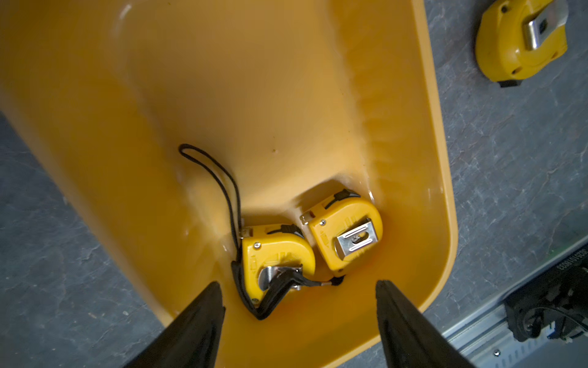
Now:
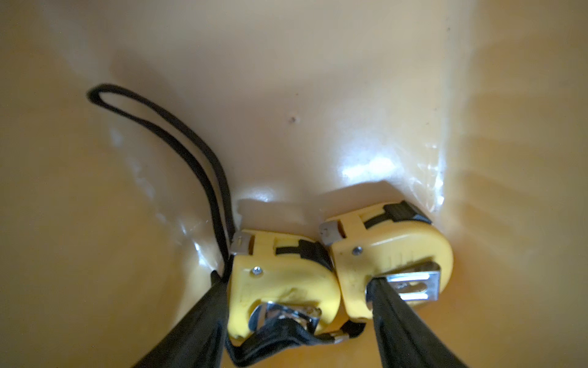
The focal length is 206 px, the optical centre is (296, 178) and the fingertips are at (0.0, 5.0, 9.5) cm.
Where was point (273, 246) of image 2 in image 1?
[265, 231]
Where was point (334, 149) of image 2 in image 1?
[300, 165]
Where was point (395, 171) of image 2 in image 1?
[337, 172]
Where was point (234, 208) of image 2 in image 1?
[242, 213]
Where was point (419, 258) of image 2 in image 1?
[359, 218]
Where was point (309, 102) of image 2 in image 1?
[281, 140]
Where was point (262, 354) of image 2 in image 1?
[276, 301]
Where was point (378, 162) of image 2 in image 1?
[326, 168]
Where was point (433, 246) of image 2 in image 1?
[365, 208]
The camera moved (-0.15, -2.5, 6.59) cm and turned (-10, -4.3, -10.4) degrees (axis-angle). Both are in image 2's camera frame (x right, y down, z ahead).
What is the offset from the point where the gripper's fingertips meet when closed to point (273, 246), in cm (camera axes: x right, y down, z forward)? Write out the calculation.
Same point in image 1: (265, 231)
Lens distortion: small
With the camera's turn undone = (265, 231) rotated by (10, 4.3, 10.4) degrees = (276, 189)
Shift in y = 189 - 246 = -57 px
Pixels from centre = 189 - 178 = 11 px
Depth = (focal length * move down - pixels from centre * move ahead) / shift = (206 * (-2.5) - 11 * 6.59) / (-57) = (-515 - 72.49) / (-57) = -587.49 / (-57) = 10.3 cm
Right of the camera: about -1.1 cm
Down from the camera: about 3.2 cm
From the fingertips = (right, down, depth) - fingertips = (-1.1, 3.2, 10.3) - (0.0, 5.0, 9.5) = (-1.1, -1.8, 0.8) cm
Between the fingers? no
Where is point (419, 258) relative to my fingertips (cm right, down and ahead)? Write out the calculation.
Same point in image 1: (359, 218)
Lens distortion: small
With the camera's turn undone = (359, 218) rotated by (10, 4.3, 10.4) degrees = (369, 194)
Shift in y = 194 - 258 = -64 px
Pixels from centre = 194 - 178 = 16 px
Depth = (focal length * move down - pixels from centre * move ahead) / shift = (206 * (-2.5) - 16 * 6.59) / (-64) = (-515 - 105.44) / (-64) = -620.44 / (-64) = 9.7 cm
Right of the camera: about 5.8 cm
Down from the camera: about 3.5 cm
From the fingertips = (right, down, depth) - fingertips = (5.8, 3.5, 9.7) - (0.0, 5.0, 9.5) = (5.8, -1.5, 0.2) cm
Between the fingers? no
